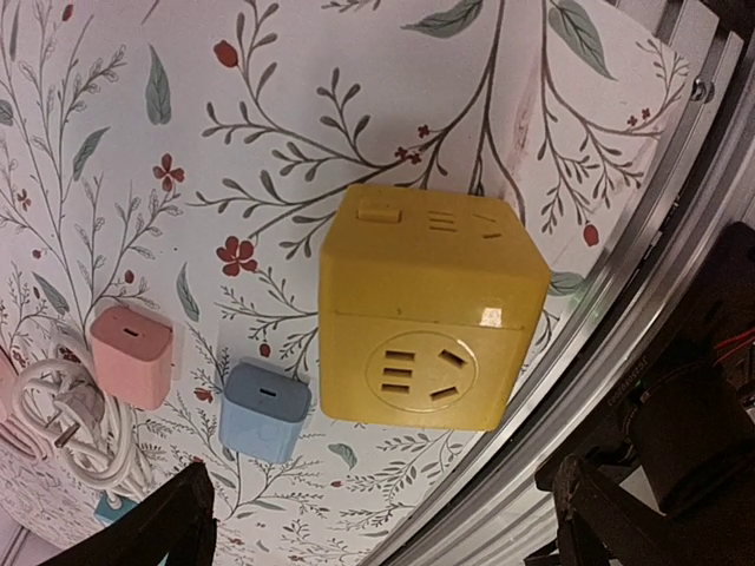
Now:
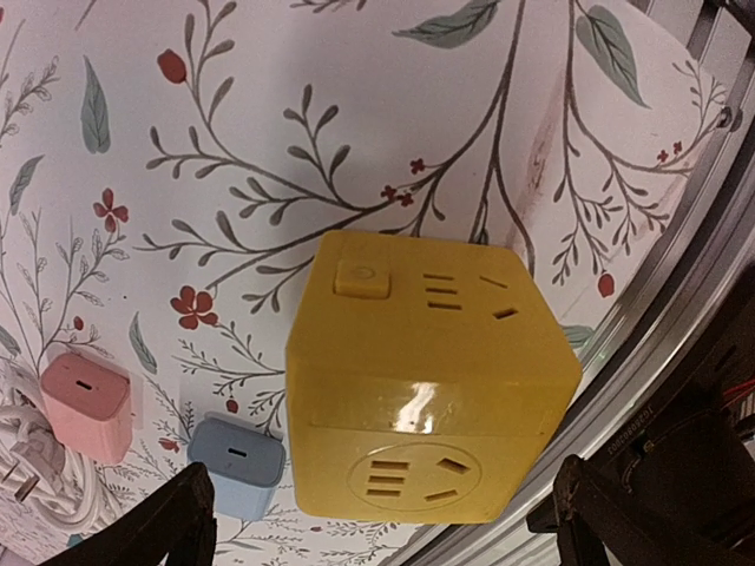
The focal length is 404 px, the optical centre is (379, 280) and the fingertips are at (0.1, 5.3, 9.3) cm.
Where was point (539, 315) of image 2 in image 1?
[519, 238]
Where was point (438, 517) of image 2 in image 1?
[442, 419]
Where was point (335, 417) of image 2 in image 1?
[355, 304]
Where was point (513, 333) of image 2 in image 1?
[496, 247]
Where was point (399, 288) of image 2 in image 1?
[407, 217]
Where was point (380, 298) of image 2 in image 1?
[393, 222]
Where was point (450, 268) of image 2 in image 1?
[450, 208]
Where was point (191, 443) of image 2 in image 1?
[225, 389]
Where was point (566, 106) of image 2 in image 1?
[543, 81]
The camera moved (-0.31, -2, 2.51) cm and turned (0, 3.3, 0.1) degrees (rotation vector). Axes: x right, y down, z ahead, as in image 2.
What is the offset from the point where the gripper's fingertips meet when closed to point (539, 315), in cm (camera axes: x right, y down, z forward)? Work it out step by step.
Same point in image 1: (519, 238)
Lens distortion: small
Corrected for the turn = (519, 238) rotated by (0, -3.3, -0.1) degrees = (493, 239)
Shift in y = 239 - 315 = -76 px
Pixels from centre = 239 - 280 = -41 px
Depth = (focal length * move down - pixels from centre * move ahead) / shift = (404 * (-2) - (-41) * 2.51) / (-76) = (-808 - (-102.91)) / (-76) = -705.09 / (-76) = 9.3 cm
Right of the camera ~ 3.9 cm
Down from the camera ~ 0.8 cm
From the fingertips = (right, down, depth) - fingertips = (3.9, 0.8, 9.3) - (0.1, 5.3, 9.3) = (3.8, -4.5, 0.0) cm
Between the fingers? no
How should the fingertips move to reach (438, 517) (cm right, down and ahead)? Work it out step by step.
Same point in image 1: (442, 419)
Lens distortion: too large to triangulate
Depth by eye ~ 9.4 cm
Right of the camera ~ 1.6 cm
Down from the camera ~ 6.3 cm
From the fingertips = (right, down, depth) - fingertips = (1.6, 6.3, 9.4) - (0.1, 5.3, 9.3) = (1.5, 1.0, 0.1) cm
Between the fingers? maybe
